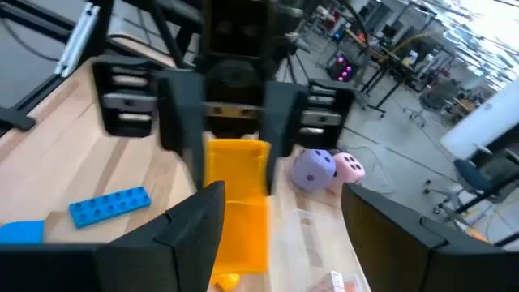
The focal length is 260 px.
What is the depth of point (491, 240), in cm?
284.6
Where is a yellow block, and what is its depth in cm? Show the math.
Position in the image: (237, 156)
Endpoints: (235, 274), (237, 140)
Size in pixels = sqrt((237 - 235)^2 + (274 - 140)^2) = 134 px
Real size: about 6.6 cm
Depth = focal length * real size / size in pixels = 260 * 6.6 / 134 = 12.8 cm
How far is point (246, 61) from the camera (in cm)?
19.3
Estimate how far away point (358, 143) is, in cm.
354.7
